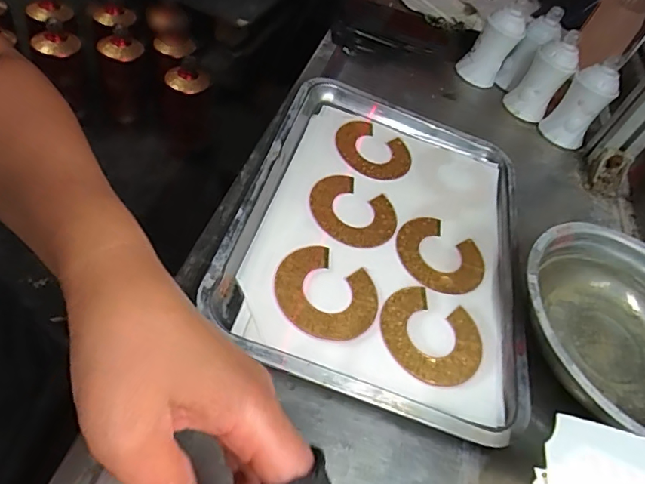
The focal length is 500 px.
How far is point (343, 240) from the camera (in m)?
0.452
